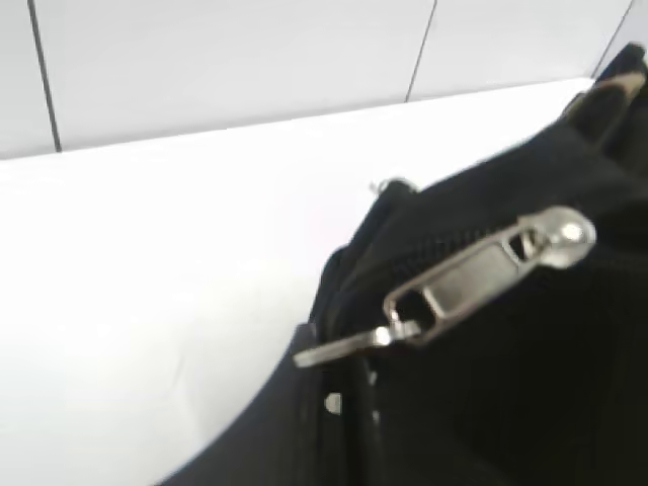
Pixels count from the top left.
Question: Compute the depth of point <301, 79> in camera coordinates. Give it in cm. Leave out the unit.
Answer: 50.4

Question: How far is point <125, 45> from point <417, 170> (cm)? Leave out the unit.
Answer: 27.6

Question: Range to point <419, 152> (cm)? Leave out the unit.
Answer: 50.8

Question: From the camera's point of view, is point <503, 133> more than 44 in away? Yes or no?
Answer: No.

